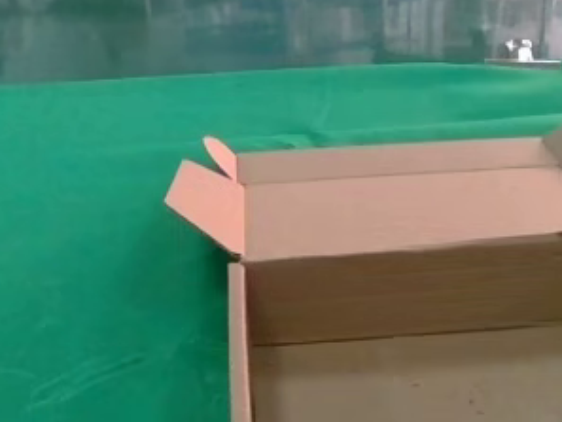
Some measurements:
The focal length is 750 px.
Q: Is the surface at column 362, row 284 nearer to the camera than the surface at column 369, row 137, or the other way round?
A: surface at column 362, row 284
Q: I need to know which of the surface at column 458, row 184 and the surface at column 78, row 161 is farther from the camera.
A: surface at column 78, row 161
Q: Estimate the true distance between the surface at column 369, row 137 and the surface at column 362, row 284. Answer in mm. Digits only.
A: 259
Q: How far is the surface at column 267, row 269 from me, looking through this camera? Answer in mm. Digits only.
A: 376
